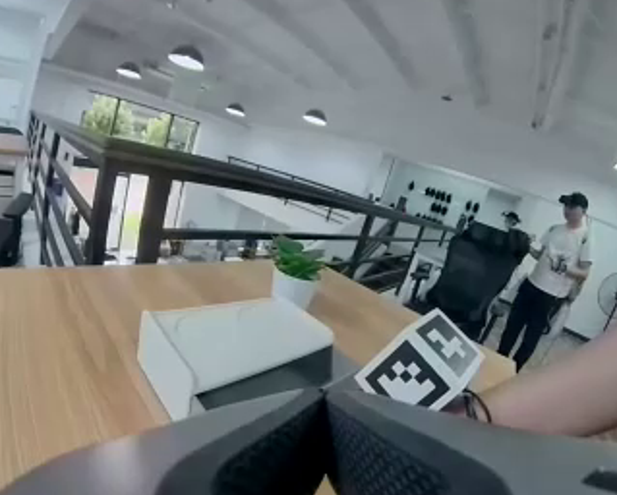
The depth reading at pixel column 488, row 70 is 3.65 m.
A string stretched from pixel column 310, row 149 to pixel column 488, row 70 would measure 3.72 m.
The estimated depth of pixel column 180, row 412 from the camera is 0.28 m.
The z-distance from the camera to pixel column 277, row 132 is 6.13 m.
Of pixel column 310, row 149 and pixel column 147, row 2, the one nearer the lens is pixel column 147, row 2.
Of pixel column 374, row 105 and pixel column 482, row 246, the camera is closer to pixel column 482, row 246.
